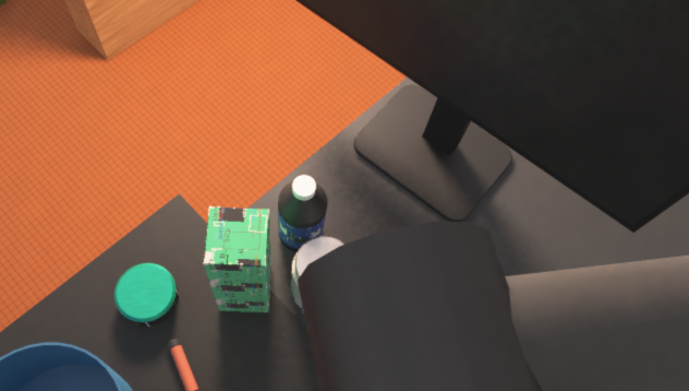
Distance, the bottle at (301, 212) to the box at (239, 258) in cm? Tell me briefly.
Answer:
roughly 14.3 centimeters
Distance, the can at (146, 295) to the marker at (185, 372) in cm? Tell me briefly.
Answer:
roughly 12.0 centimeters
Distance, pixel (397, 104) to pixel (103, 84) in cm? Tell me briefly.
Answer:
roughly 130.8 centimeters
Distance, pixel (250, 299) to pixel (561, 1) in cm? Tell me briefly.
Answer:
roughly 51.3 centimeters
